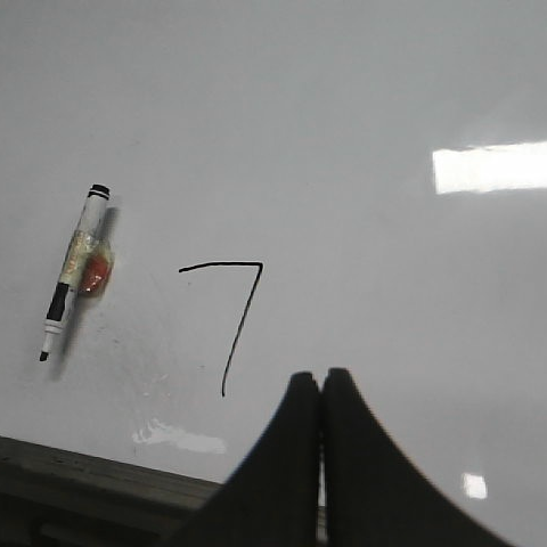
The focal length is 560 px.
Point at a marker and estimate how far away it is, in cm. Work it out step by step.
Pixel: (81, 247)
Opposite edges: (43, 360), (101, 186)
Span in pixels = √((101 − 43)² + (360 − 186)²) = 183 px
Actual span ≈ 13.6 cm
Distance from the camera = focal length × actual span / span in pixels = 560 × 13.6 / 183 = 41.6 cm
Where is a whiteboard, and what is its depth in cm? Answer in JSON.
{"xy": [501, 324], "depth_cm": 32.1}
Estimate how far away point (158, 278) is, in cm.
42.0
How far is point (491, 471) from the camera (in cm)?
29.9
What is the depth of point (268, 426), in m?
0.091
